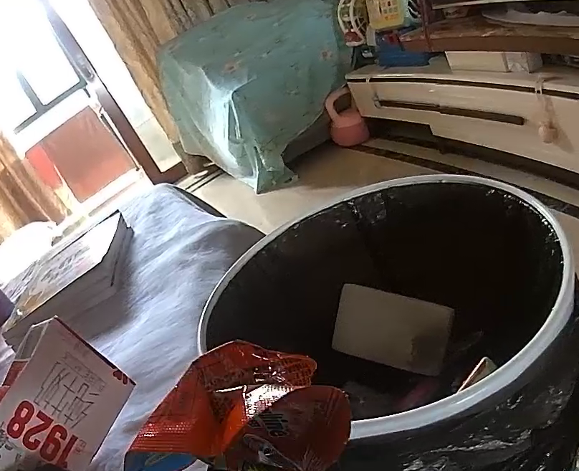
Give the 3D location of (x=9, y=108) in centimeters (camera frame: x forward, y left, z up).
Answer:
(312.8, 229.2, 121.8)

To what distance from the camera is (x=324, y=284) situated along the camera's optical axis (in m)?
0.308

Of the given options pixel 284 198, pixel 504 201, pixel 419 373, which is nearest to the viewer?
pixel 504 201

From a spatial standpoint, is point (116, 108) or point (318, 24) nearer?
point (318, 24)

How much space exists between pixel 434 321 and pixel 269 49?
5.785 feet

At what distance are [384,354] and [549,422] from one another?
0.157 metres

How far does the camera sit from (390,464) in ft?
0.441

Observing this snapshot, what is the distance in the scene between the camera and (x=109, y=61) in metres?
2.359

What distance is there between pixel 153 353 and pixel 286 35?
5.872 ft

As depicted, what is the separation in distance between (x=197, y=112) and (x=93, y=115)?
176.3 cm

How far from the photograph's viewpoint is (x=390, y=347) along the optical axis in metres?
0.281

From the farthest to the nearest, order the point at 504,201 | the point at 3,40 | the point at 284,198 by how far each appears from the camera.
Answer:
the point at 3,40 → the point at 284,198 → the point at 504,201

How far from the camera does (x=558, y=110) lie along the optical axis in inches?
36.57

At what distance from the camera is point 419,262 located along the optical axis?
0.299 meters

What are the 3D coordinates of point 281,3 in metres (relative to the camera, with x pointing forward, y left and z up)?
(1.996, 0.024, 1.165)

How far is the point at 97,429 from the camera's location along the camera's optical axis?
5.73 inches

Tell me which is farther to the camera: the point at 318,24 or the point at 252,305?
the point at 318,24

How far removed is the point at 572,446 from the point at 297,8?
2.022 meters

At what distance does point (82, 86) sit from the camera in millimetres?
3378

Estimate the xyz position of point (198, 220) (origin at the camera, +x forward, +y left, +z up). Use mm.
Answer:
(461, 95, 17)

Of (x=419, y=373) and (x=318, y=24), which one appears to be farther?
(x=318, y=24)

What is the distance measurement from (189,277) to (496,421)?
10.33 inches

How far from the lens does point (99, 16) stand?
214.6cm
